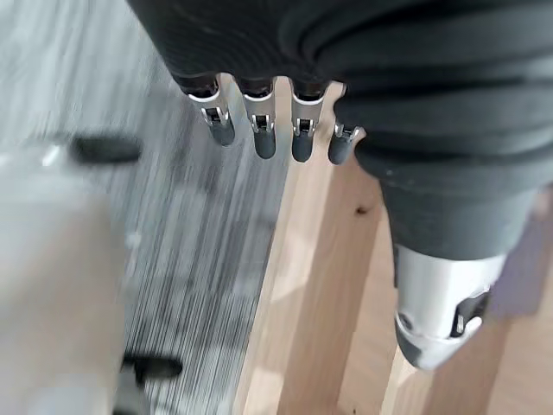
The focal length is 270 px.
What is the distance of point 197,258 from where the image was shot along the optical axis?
668 mm

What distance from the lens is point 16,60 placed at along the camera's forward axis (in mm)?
467

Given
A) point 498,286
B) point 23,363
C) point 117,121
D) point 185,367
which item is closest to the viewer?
point 23,363

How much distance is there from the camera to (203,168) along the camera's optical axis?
64.9 centimetres

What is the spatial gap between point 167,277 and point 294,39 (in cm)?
66.1

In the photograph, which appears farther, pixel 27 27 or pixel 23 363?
pixel 27 27

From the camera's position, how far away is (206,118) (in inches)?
5.71

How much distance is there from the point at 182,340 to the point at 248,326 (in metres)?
0.17

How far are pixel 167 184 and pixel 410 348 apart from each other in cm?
62.0

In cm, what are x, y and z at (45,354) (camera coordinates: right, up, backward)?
(-15.0, -8.2, -17.0)

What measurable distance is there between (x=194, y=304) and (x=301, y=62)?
695 millimetres

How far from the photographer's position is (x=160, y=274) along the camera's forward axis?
630 mm

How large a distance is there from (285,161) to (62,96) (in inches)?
19.35

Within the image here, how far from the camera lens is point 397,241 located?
77mm

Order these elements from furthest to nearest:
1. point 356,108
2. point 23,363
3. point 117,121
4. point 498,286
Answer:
point 117,121 > point 498,286 > point 23,363 > point 356,108

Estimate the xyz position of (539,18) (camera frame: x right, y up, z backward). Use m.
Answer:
(0.039, 0.032, -0.041)

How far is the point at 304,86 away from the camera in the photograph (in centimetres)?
11.8

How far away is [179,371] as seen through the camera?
676 millimetres

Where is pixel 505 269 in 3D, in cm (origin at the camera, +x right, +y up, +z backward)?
(35.4, -7.3, -43.5)

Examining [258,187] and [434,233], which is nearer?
[434,233]

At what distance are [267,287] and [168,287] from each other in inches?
9.68

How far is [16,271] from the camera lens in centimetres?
17.4

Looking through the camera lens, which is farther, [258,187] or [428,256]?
[258,187]
